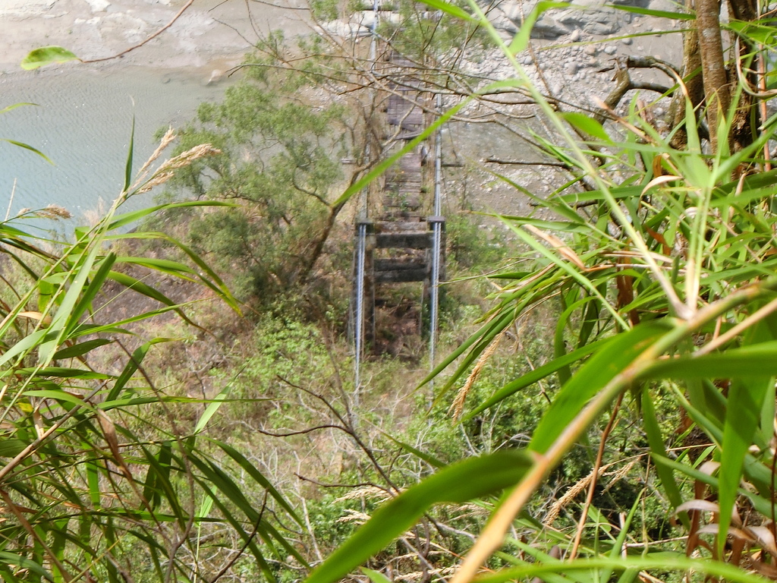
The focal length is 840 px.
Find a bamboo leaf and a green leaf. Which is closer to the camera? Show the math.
Bamboo leaf: at (592, 380), depth ≈ 90.0 cm
Green leaf: at (539, 374), depth ≈ 101.5 cm
Compare the depths: 90.0 < 101.5
Closer to the camera: bamboo leaf
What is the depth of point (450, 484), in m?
0.890
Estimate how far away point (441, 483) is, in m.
0.890
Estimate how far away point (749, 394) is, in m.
0.929
